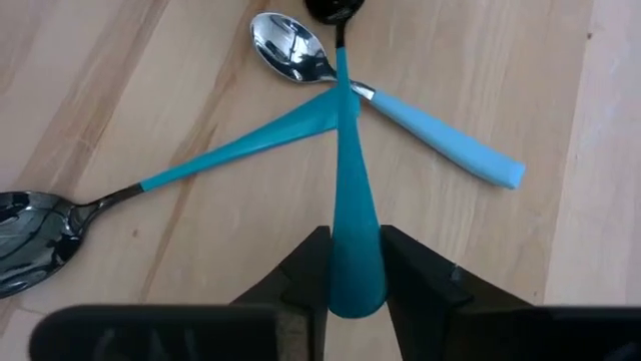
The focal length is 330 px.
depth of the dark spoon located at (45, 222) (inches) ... 5.1
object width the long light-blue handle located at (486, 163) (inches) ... 0.5
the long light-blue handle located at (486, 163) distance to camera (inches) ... 6.6
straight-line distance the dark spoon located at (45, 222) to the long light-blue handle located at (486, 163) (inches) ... 8.0
